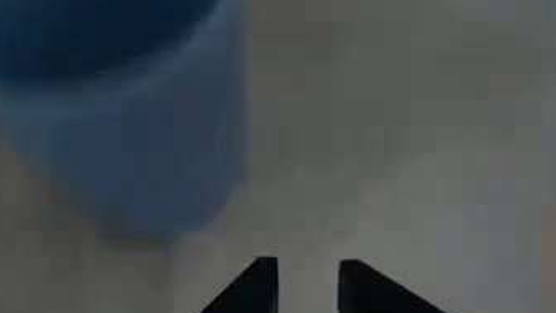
From where the picture was taken, the spot at (407, 258) is about 7.9 inches away.
Of the two, the spot at (258, 35) and the spot at (305, 249), the one nearest the camera is the spot at (305, 249).
In the comparison between the spot at (92, 295) and the spot at (338, 23), the closer to the camera is the spot at (92, 295).
Relative to the camera, the spot at (84, 223) sits at a depth of 8.4 inches.
The spot at (304, 207) is at a depth of 8.4 inches.
The estimated distance from the spot at (258, 35) to the spot at (305, 249) is 4.5 inches.
The straight-line distance between the spot at (338, 23) and the spot at (304, 207) is 4.0 inches.
